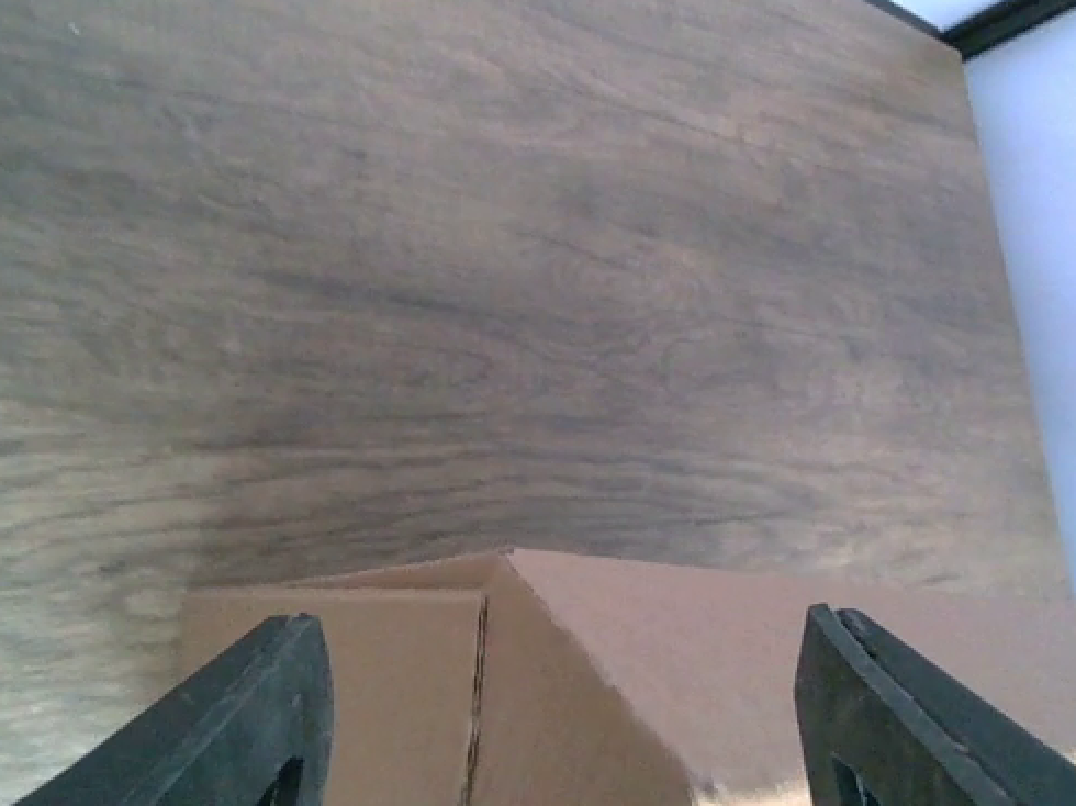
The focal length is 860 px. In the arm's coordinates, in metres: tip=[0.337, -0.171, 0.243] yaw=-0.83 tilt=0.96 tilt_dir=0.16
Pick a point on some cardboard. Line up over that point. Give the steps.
Cardboard: pixel (547, 708)
Going straight down, the gripper lands at: (113, 643)
Error right in the picture ≈ 0.025 m
Error up in the picture ≈ -0.008 m
Picture right, in the arm's axes = (cos(yaw), sin(yaw)) = (cos(-0.83), sin(-0.83)) = (0.675, -0.738)
Picture up, in the arm's axes = (-sin(yaw), cos(yaw)) = (0.738, 0.675)
Move = error right × picture right + error up × picture up = 0.025 × (0.675, -0.738) + (-0.008) × (0.738, 0.675) = (0.011, -0.024) m
Target = tip + move = (0.337, -0.171) + (0.011, -0.024) = (0.348, -0.195) m
Distance to move = √(0.011² + (-0.024)²) = 0.026 m
Already lined up (within 0.02 m)? 0.026 ≥ 0.02, so no
